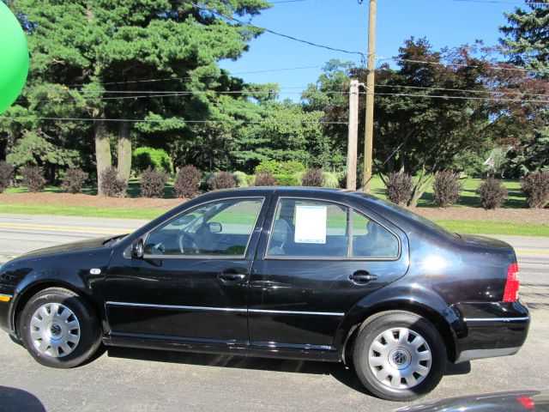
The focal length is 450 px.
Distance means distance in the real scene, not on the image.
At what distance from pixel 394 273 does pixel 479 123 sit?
20835 mm

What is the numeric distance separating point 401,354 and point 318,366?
899mm

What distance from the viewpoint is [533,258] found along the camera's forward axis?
998 cm

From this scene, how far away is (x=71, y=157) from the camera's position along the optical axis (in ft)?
127

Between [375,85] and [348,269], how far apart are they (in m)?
19.6

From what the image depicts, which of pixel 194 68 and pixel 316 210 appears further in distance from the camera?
pixel 194 68

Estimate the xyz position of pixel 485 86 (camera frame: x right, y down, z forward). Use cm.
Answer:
(961, -544, 2056)

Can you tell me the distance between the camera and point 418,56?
67.7 ft

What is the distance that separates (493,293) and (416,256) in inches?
25.5

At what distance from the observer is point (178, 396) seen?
3.57 metres

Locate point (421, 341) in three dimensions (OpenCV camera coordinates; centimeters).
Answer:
(115, 105, 353)

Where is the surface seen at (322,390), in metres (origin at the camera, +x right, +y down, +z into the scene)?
(0.39, 1.51, 3.69)

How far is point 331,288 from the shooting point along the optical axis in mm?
3584

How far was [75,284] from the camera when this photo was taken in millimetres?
3969

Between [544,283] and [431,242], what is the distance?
5132mm

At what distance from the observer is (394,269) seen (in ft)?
11.7

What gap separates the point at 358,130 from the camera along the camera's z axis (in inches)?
973

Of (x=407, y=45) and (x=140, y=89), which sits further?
(x=140, y=89)

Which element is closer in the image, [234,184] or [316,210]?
[316,210]

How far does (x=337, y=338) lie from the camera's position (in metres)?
3.62

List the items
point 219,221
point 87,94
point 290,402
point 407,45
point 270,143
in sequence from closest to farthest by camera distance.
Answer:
point 290,402
point 219,221
point 407,45
point 87,94
point 270,143

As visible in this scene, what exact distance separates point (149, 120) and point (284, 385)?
77.7 ft

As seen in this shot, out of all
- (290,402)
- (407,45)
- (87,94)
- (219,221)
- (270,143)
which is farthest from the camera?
(270,143)
